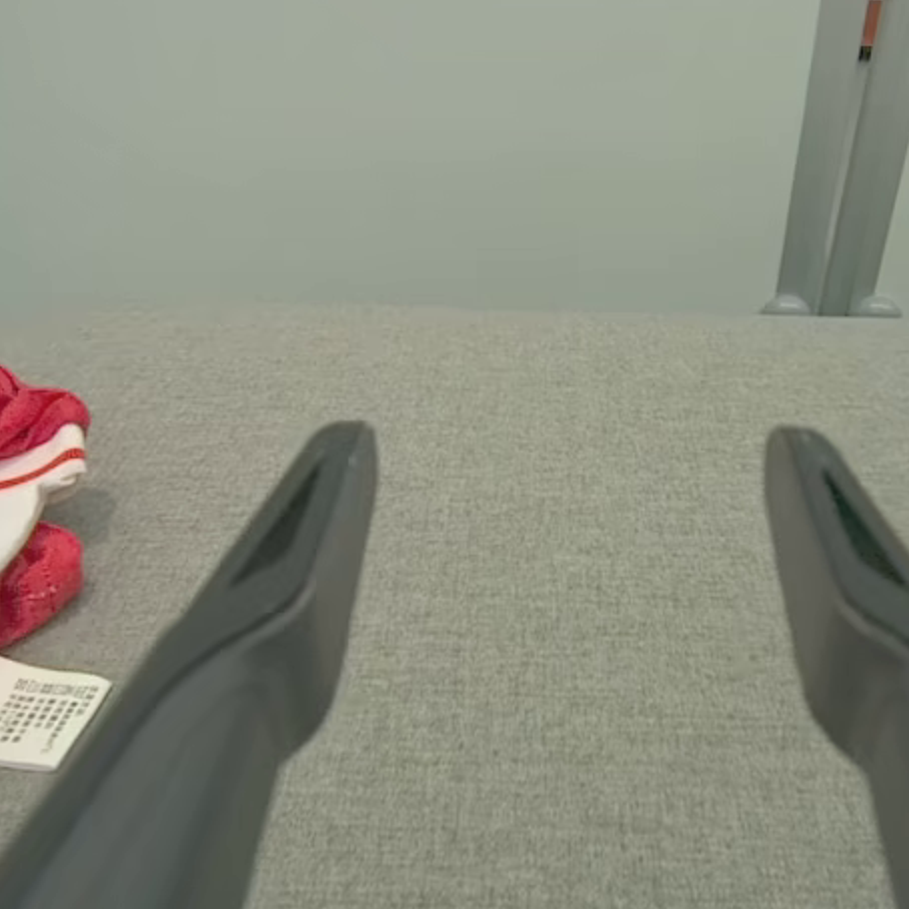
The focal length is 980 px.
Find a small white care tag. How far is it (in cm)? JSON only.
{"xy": [21, 719], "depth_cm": 22.9}
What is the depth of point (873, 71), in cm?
66.2
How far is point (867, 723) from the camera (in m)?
0.079
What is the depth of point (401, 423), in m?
0.341
